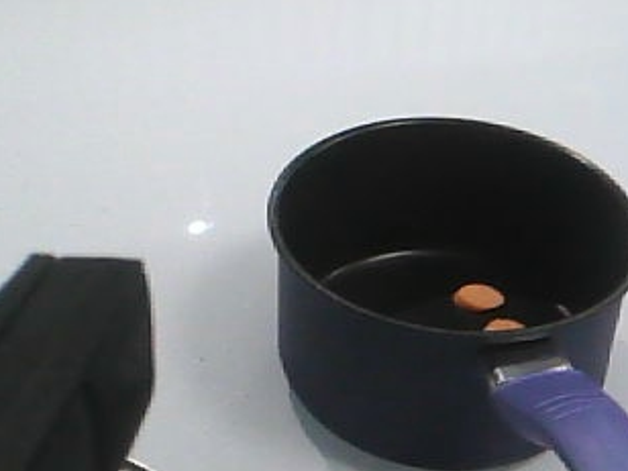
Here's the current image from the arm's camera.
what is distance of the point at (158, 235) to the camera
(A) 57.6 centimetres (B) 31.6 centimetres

A

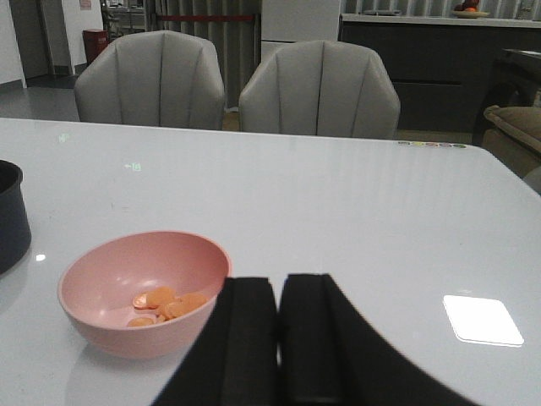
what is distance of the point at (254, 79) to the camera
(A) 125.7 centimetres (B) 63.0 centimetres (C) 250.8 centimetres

A

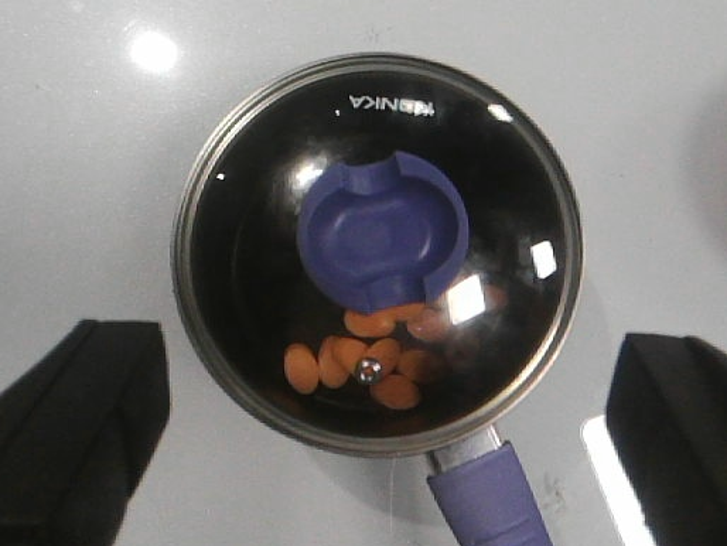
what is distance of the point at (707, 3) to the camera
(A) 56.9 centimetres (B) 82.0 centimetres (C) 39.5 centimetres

C

